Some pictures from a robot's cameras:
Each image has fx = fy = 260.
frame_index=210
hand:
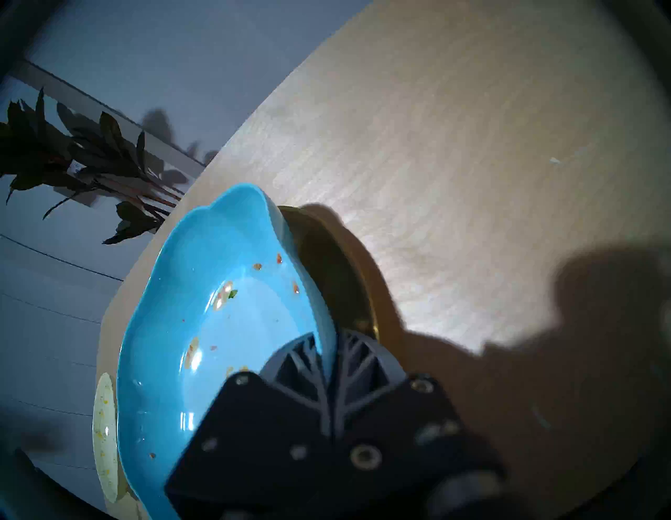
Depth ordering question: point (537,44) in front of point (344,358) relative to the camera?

no

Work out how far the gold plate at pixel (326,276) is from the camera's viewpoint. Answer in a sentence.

Relative to the camera, the gold plate at pixel (326,276) sits at a depth of 14.5 centimetres.

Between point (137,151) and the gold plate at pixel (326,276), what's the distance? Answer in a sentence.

The straight-line distance between point (137,151) and the gold plate at pixel (326,276) is 137.0 centimetres.

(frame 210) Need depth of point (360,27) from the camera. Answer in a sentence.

Point (360,27) sits 24.2 centimetres from the camera.

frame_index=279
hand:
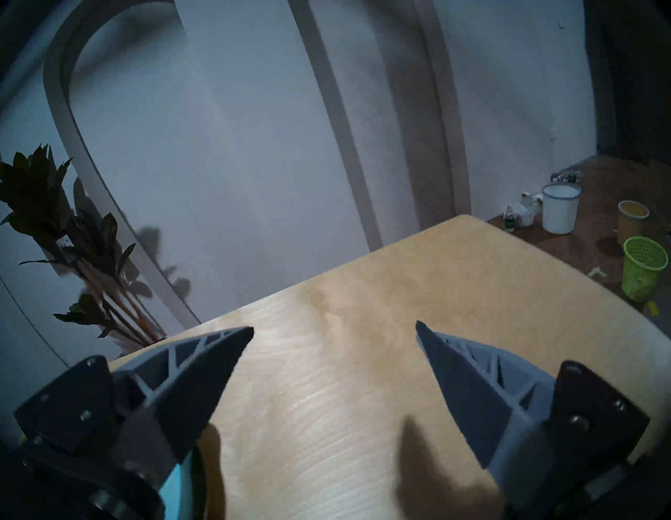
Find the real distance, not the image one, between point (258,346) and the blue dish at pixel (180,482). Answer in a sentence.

Between point (258,346) and the blue dish at pixel (180,482), the distance is 20.8 centimetres.

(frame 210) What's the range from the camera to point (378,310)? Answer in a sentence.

The camera is separated from point (378,310) by 13.3 centimetres.

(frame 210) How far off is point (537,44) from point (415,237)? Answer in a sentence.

From point (415,237) to point (537,44) it is 15.1 centimetres.

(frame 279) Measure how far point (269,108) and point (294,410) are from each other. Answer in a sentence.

Measured in 3D, the distance from point (269,108) to point (294,410) is 130.0 centimetres.

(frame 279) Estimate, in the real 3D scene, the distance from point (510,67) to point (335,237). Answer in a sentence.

The direct distance between point (510,67) and point (335,237) works out to 161.0 centimetres.

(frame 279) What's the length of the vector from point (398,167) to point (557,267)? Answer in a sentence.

distance from point (398,167) to point (557,267) is roughly 149.6 centimetres

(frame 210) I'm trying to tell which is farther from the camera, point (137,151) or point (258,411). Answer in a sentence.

Of the two, point (137,151) and point (258,411), the farther is point (137,151).

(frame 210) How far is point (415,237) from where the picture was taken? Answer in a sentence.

The estimated depth of point (415,237) from the camera is 13.3 centimetres.

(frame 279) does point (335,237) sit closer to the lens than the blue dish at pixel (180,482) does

no

